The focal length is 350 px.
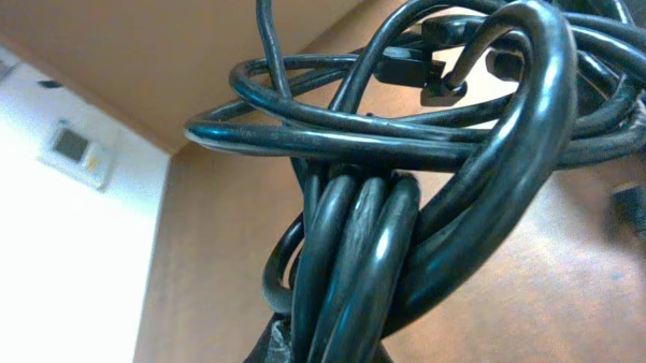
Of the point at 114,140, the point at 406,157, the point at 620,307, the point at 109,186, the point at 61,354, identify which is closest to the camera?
the point at 406,157

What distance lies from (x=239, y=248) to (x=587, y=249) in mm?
464

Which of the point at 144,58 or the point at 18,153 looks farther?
the point at 144,58

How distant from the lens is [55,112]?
2.435ft

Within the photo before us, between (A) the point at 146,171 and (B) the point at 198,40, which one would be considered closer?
(B) the point at 198,40

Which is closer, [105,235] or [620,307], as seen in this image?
[620,307]

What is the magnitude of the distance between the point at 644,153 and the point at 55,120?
3.117 ft

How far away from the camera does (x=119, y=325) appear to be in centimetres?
60.4

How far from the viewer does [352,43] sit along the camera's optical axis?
71.6cm

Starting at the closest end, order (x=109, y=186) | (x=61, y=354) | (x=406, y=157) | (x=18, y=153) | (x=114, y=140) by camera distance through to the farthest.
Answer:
(x=406, y=157)
(x=61, y=354)
(x=18, y=153)
(x=109, y=186)
(x=114, y=140)

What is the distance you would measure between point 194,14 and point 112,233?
48.7 centimetres

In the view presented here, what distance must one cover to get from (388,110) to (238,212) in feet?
1.043

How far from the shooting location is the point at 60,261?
0.584 m

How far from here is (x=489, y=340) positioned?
297 mm

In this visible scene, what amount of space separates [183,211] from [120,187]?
0.507 ft

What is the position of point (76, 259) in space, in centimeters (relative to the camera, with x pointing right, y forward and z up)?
(-42.9, 60.8, -13.6)

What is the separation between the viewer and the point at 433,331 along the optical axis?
328 mm

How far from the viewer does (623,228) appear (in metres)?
0.283

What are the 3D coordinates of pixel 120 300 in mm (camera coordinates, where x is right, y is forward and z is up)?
(-366, 632, -216)

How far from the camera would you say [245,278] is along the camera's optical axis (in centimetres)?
52.6

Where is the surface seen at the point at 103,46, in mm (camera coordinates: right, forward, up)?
(-479, 768, 295)

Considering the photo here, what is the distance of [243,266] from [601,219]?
453mm

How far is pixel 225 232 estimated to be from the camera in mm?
625
